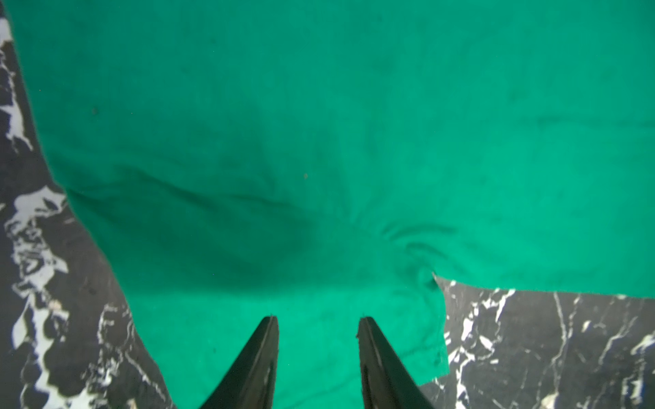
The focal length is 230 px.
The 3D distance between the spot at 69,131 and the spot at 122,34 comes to 0.053 metres.
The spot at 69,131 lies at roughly 0.114 metres from the camera.
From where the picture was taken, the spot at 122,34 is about 0.111 metres away.
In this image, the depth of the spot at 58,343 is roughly 0.129 metres.
